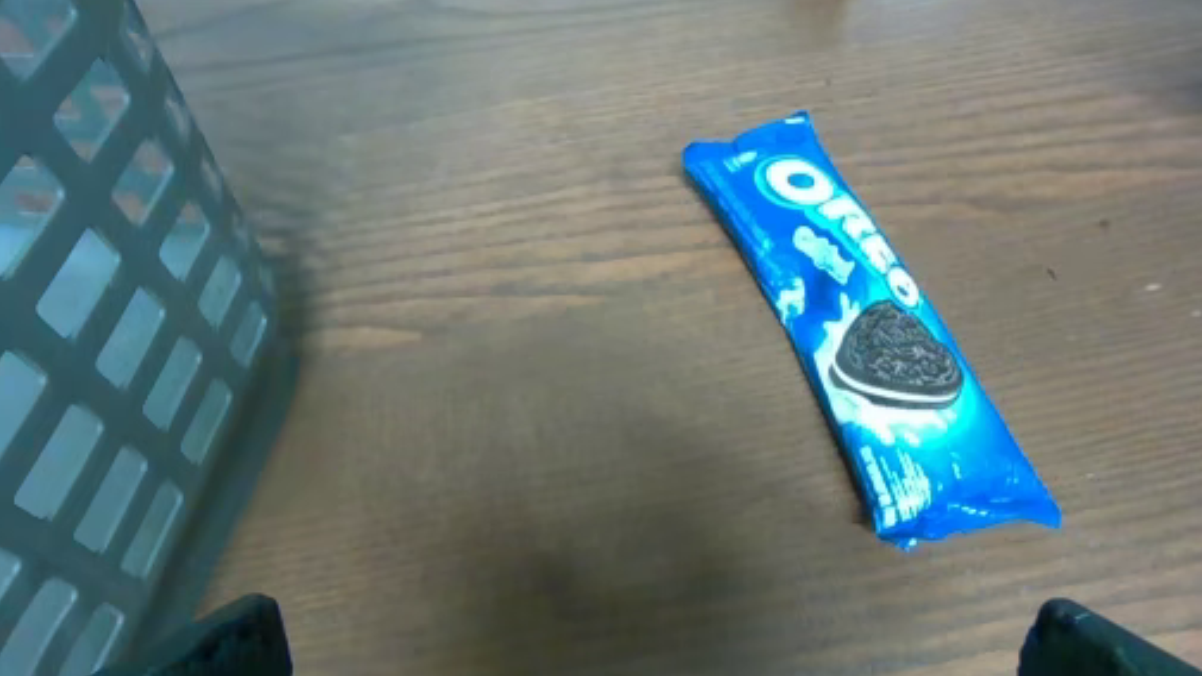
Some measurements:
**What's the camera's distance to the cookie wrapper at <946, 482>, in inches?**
Looks like 9.5 in.

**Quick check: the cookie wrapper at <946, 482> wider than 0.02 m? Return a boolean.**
true

